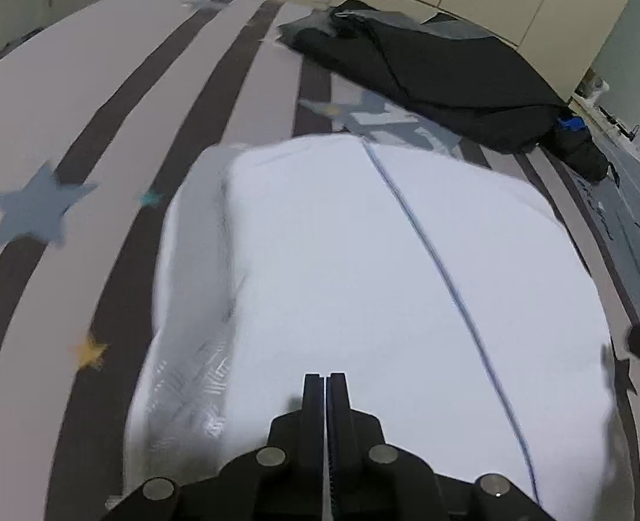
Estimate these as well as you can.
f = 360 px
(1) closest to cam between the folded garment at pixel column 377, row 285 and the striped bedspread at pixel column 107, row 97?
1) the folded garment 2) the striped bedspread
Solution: 1
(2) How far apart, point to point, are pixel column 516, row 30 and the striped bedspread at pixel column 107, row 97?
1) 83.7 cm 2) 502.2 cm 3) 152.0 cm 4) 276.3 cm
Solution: 3
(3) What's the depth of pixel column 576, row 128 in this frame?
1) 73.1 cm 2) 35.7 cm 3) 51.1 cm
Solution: 3
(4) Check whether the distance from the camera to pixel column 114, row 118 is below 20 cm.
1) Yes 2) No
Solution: 2
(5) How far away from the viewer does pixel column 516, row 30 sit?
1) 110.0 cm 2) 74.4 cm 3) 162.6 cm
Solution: 1
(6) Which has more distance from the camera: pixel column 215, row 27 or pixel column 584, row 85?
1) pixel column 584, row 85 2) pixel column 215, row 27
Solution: 1
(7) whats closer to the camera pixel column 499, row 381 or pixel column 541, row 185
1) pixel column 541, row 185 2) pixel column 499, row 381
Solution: 2
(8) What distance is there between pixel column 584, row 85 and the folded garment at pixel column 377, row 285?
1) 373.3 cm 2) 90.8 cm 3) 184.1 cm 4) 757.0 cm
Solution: 3
